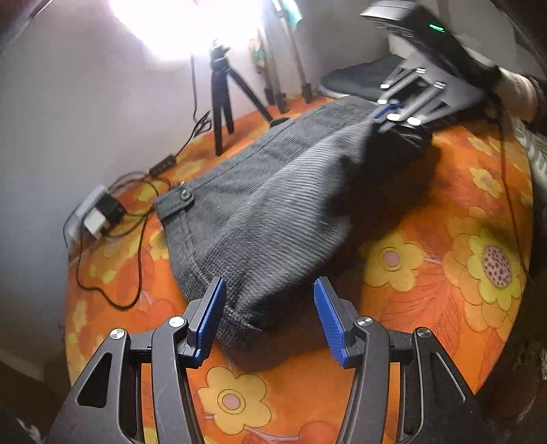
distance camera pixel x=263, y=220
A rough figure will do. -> approx. 161mm
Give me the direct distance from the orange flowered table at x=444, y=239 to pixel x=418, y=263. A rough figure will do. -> approx. 47mm
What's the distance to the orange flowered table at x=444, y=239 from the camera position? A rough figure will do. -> approx. 164mm
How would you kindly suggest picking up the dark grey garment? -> Pinch an edge and lift slowly
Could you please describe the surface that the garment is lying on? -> It is lying on a table with an orange cover patterned with yellow flowers.
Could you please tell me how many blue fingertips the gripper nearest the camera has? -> Two blue fingertips
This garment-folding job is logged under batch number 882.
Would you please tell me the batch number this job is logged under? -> Batch number 882
